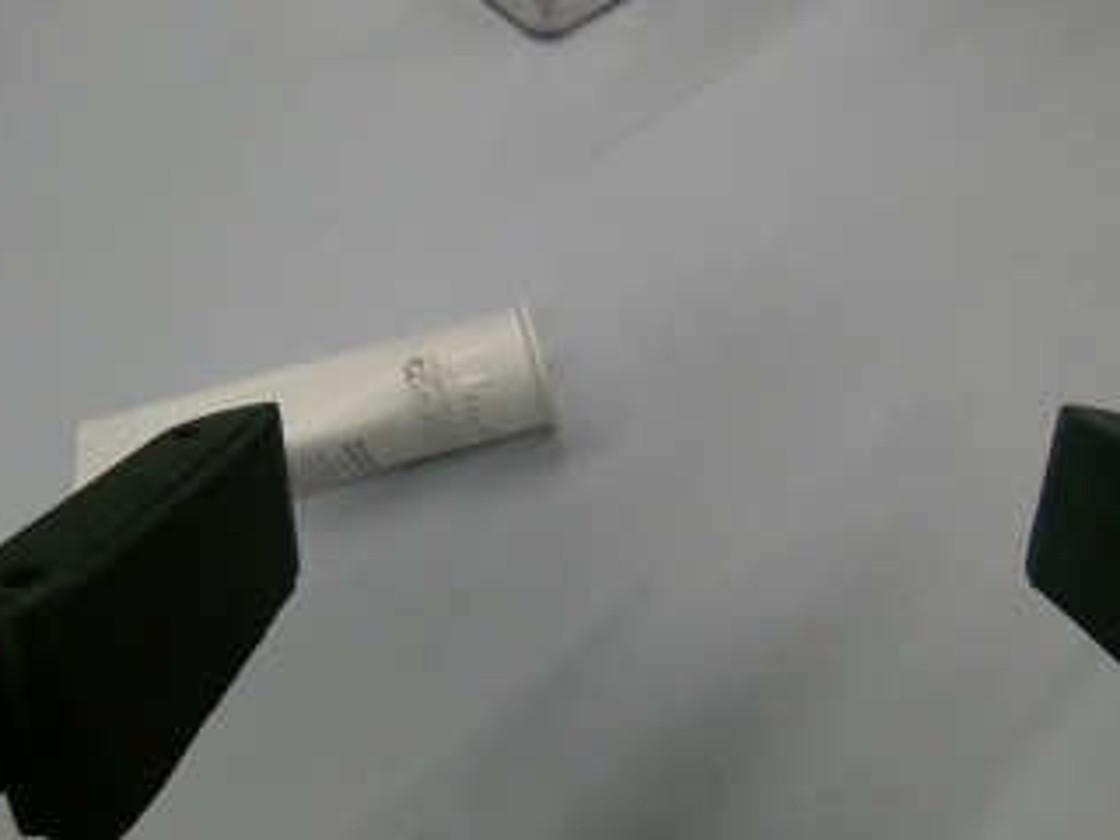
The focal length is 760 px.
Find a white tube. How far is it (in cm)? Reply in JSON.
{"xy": [400, 400], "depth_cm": 14.0}
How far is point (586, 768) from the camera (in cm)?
13.0
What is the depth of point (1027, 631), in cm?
13.7
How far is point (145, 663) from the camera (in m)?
0.07
